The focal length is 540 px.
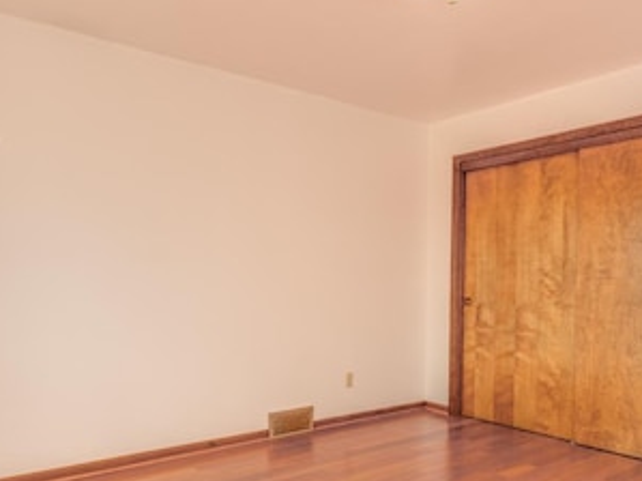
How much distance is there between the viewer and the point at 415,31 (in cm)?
311

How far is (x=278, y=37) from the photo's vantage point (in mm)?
3114

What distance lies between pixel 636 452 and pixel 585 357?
642mm

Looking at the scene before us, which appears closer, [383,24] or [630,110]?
[383,24]

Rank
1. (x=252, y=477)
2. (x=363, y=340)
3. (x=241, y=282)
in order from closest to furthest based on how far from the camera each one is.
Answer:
(x=252, y=477), (x=241, y=282), (x=363, y=340)

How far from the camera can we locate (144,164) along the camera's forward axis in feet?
10.3

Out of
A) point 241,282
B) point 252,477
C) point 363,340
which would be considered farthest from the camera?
point 363,340

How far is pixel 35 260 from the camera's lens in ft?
8.79

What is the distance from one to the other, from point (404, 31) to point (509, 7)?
509 millimetres

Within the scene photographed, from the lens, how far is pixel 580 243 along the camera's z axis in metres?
3.91

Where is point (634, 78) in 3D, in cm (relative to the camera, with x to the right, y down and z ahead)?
(190, -97, 379)

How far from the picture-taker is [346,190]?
4.26m

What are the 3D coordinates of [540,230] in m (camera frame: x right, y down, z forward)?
(1.53, -0.04, 4.14)

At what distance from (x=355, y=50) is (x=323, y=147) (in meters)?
0.91

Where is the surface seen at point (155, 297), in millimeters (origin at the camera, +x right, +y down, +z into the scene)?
(-999, 348, 3122)

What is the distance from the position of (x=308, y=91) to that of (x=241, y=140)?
689 mm

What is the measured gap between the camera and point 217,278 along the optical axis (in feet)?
11.2

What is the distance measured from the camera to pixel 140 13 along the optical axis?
9.09ft

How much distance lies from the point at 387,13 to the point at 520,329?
2.48 m

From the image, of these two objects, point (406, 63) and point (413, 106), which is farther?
point (413, 106)

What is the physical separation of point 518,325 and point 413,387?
3.34 feet

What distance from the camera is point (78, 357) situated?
109 inches

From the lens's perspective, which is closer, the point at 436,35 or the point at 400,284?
the point at 436,35
